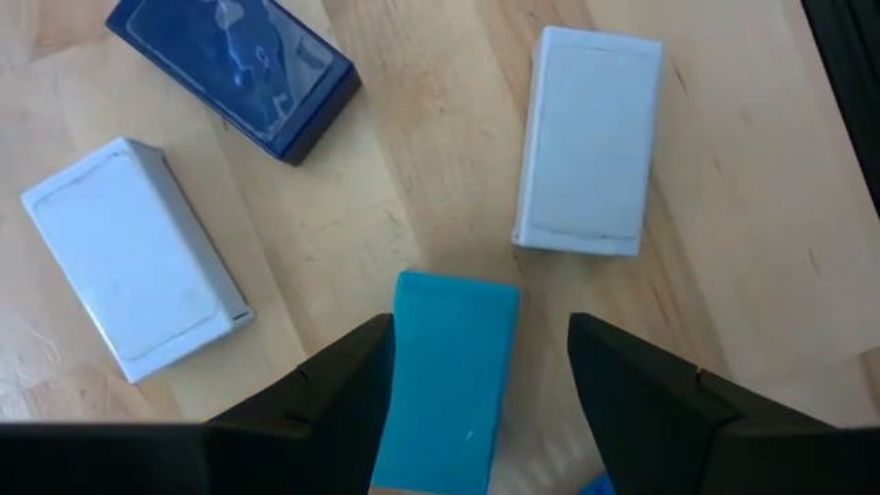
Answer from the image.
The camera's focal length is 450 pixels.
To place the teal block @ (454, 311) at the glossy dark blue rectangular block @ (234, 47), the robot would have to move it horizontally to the left in the image.
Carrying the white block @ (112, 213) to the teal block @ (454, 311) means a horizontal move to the right in the frame.
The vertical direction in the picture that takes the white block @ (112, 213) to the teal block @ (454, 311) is down.
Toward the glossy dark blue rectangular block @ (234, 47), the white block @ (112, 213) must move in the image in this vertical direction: up.
